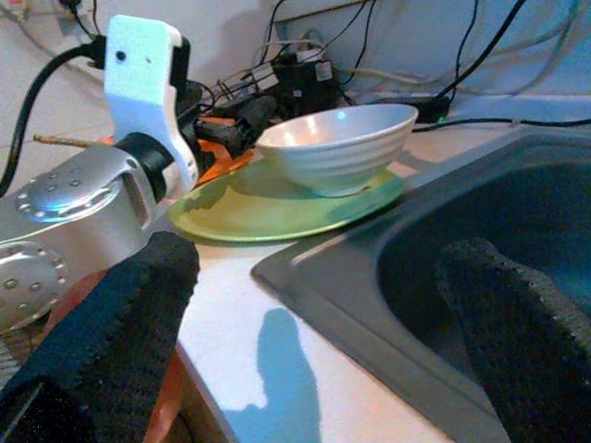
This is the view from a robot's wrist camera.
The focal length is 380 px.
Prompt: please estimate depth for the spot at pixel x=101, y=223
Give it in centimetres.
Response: 20.3

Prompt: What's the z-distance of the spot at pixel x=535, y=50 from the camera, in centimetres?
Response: 48.2

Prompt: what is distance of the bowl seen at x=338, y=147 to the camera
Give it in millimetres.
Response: 302

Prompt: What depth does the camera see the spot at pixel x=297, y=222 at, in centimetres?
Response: 33.4

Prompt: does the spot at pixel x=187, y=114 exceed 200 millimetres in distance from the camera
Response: yes

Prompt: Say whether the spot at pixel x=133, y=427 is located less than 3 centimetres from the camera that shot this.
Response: no

